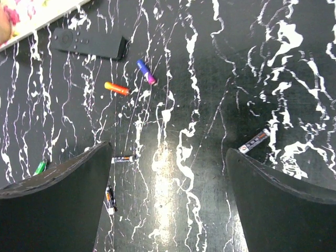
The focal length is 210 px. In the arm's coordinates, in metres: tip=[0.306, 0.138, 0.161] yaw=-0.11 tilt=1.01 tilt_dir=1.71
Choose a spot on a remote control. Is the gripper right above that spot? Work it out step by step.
Remote control: at (89, 43)
Where the gripper would land: (207, 150)
Gap right in the image ≈ -0.189 m
Gap up in the image ≈ 0.183 m
Image right, in the arm's axes = (cos(yaw), sin(yaw)) = (cos(-0.11), sin(-0.11)) = (0.994, -0.110)
Image up, in the arm's axes = (-sin(yaw), cos(yaw)) = (0.110, 0.994)
Move = gap right × image right + gap up × image up = -0.189 × (0.994, -0.110) + 0.183 × (0.110, 0.994) = (-0.168, 0.203) m
New position = tip + move = (0.306, 0.138) + (-0.168, 0.203) = (0.138, 0.341) m
Length of the move = √((-0.168)² + 0.203²) = 0.264 m
Lined up (within 0.02 m)? 0.264 ≥ 0.02, so no
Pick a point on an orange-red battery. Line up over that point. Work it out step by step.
Orange-red battery: at (116, 88)
Where the gripper would land: (207, 150)
Gap right in the image ≈ -0.140 m
Gap up in the image ≈ 0.100 m
Image right, in the arm's axes = (cos(yaw), sin(yaw)) = (cos(-0.11), sin(-0.11)) = (0.994, -0.110)
Image up, in the arm's axes = (-sin(yaw), cos(yaw)) = (0.110, 0.994)
Move = gap right × image right + gap up × image up = -0.140 × (0.994, -0.110) + 0.100 × (0.110, 0.994) = (-0.128, 0.115) m
New position = tip + move = (0.306, 0.138) + (-0.128, 0.115) = (0.178, 0.253) m
Length of the move = √((-0.128)² + 0.115²) = 0.172 m
Lined up before moving (within 0.02 m)? 0.172 ≥ 0.02, so no
